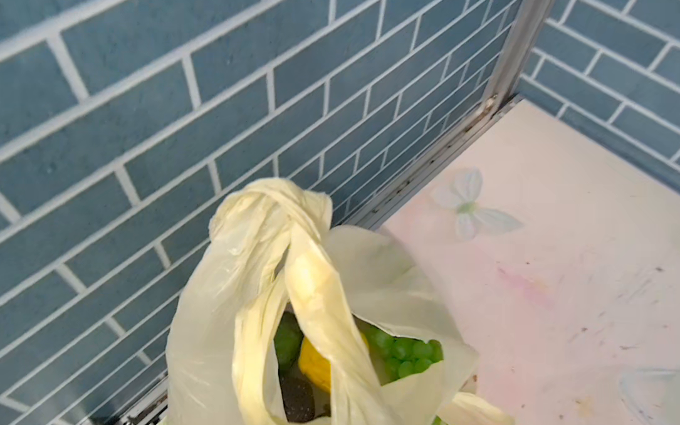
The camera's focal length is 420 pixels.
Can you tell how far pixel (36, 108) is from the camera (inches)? That's 8.2 inches.
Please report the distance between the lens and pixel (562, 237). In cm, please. 55.8 centimetres.
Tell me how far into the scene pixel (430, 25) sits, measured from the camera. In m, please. Looks like 0.485 metres.
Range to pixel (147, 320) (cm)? I'd say 38.0 centimetres.
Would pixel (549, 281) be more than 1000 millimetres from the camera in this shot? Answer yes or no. No.
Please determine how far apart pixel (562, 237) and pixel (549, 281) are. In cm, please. They're about 6.4 centimetres apart.
